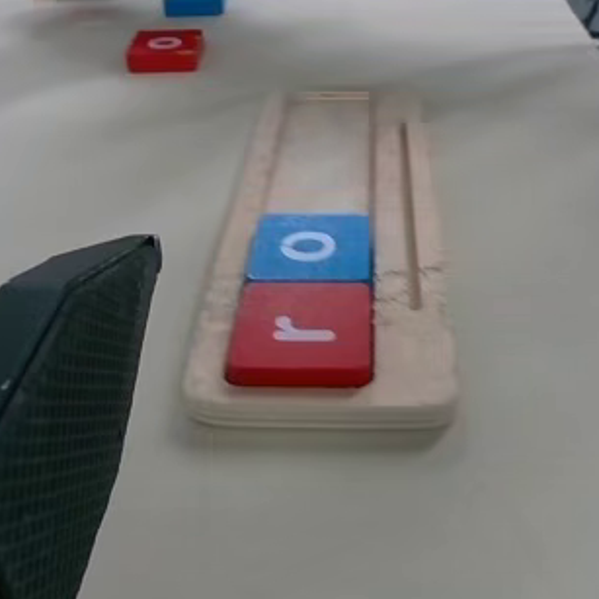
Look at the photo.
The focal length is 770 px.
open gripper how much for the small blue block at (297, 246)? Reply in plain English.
For the small blue block at (297, 246), the width is 29 millimeters.
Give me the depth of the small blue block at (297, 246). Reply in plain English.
In this image, the depth of the small blue block at (297, 246) is roughly 191 millimeters.
